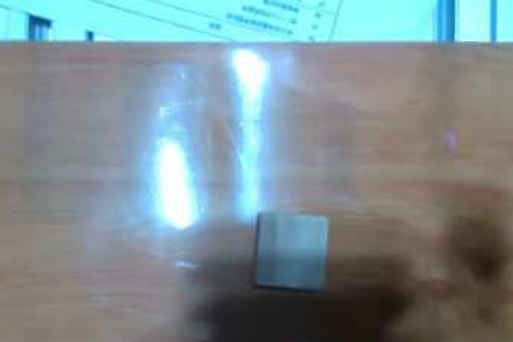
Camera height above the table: 31 cm
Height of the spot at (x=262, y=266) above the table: 3 cm
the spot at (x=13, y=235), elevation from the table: 0 cm
